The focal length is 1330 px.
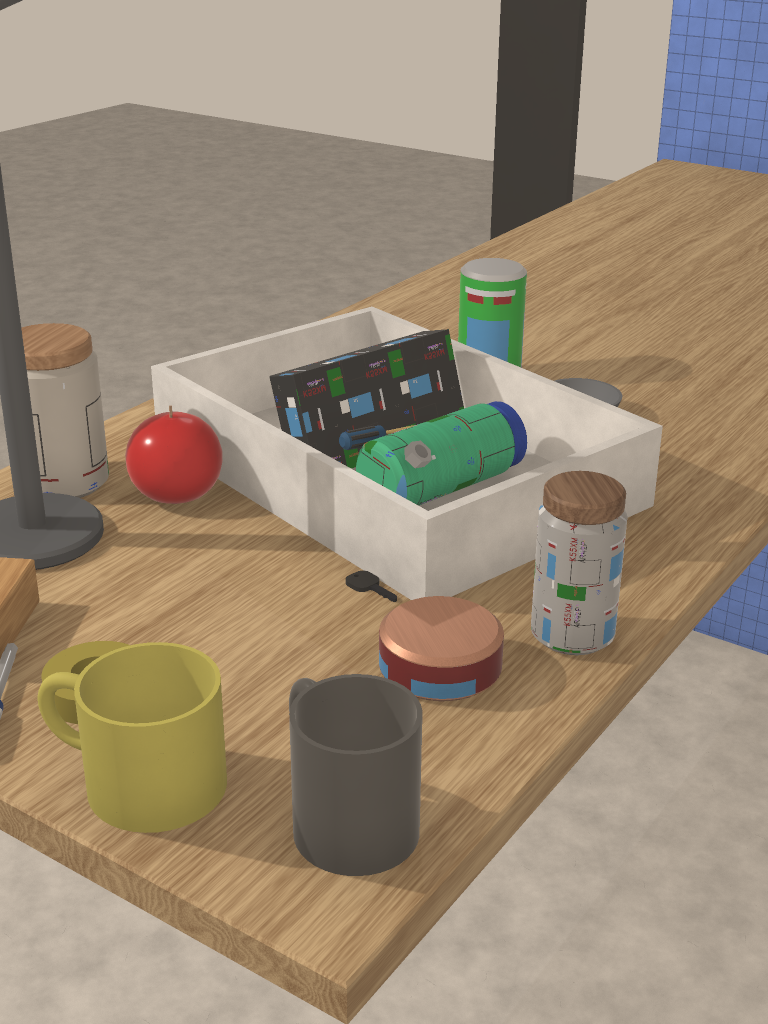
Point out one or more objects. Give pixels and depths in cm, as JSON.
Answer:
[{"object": "mug", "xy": [152, 756], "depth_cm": 75.0}, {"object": "box", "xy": [369, 391], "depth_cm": 117.3}]

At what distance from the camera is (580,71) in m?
3.17

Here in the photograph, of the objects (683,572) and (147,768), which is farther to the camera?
(683,572)

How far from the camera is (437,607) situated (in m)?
0.93

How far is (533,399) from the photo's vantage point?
1203 mm

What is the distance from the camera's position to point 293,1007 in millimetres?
1778

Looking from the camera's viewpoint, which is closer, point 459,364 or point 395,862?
point 395,862

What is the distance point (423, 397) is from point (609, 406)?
0.566ft

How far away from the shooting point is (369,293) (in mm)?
4363

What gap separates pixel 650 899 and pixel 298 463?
1169 mm

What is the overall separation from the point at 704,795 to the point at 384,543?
52.71 inches

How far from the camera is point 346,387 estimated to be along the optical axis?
3.800 ft

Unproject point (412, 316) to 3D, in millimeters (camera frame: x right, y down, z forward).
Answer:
(33, -228, 1557)

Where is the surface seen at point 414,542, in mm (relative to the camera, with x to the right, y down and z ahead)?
(22, 22, 978)

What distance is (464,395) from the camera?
1276 mm

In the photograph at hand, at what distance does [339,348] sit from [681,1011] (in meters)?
1.03

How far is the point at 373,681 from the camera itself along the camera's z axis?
30.21 inches

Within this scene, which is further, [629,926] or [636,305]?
[629,926]
